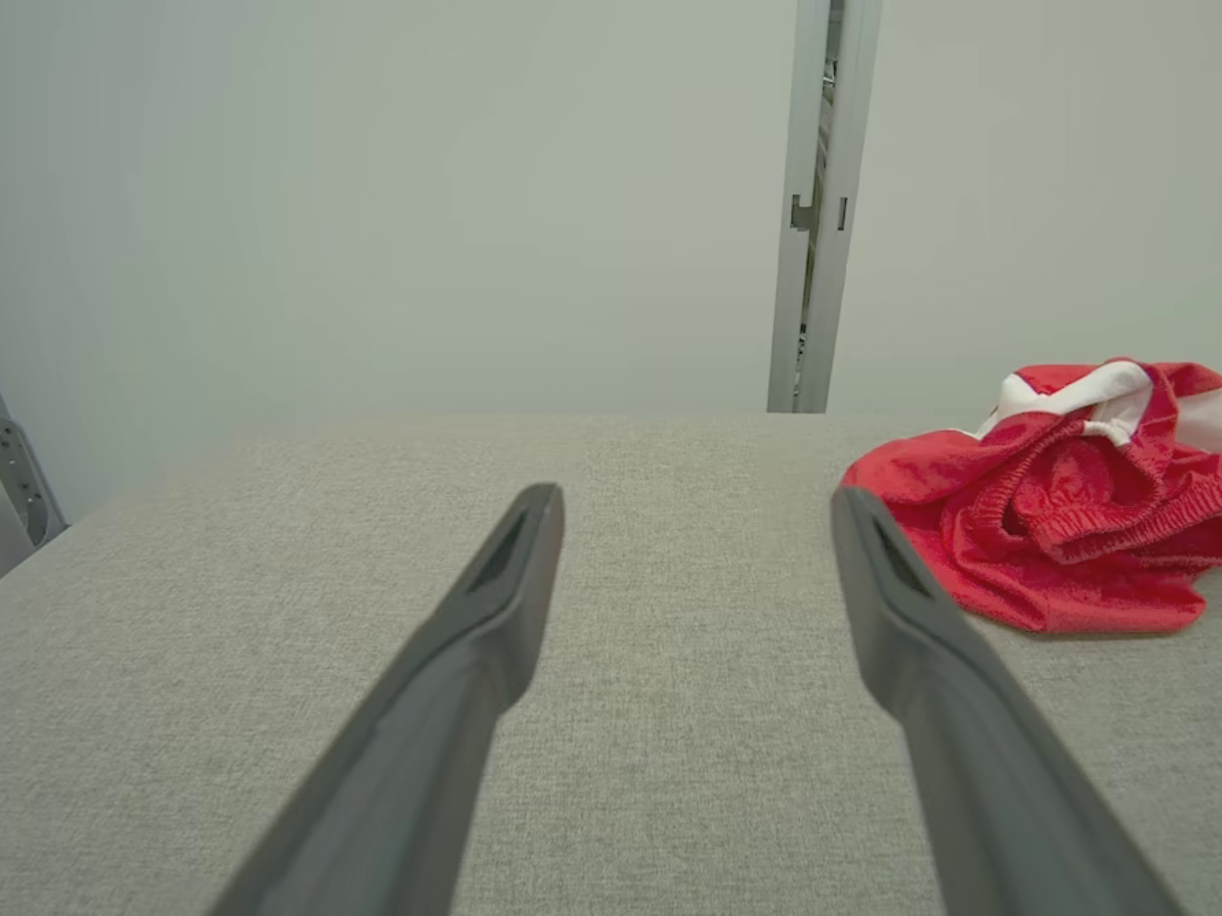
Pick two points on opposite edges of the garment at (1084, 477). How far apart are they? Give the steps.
Physical span ~ 13.1 cm
Endpoints: (1002, 392), (1204, 603)
Span in the image = sqrt((1204 - 1002)**2 + (603 - 392)**2) = 292 px
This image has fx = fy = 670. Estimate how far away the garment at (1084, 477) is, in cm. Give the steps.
Depth = focal length * physical span / span in the image = 670 * 13.1 / 292 = 30.1 cm
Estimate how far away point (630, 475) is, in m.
0.422
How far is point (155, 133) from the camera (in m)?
0.690
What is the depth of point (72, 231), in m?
0.733
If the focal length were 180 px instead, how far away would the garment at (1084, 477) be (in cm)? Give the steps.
Depth = focal length * physical span / span in the image = 180 * 13.1 / 292 = 8.1 cm
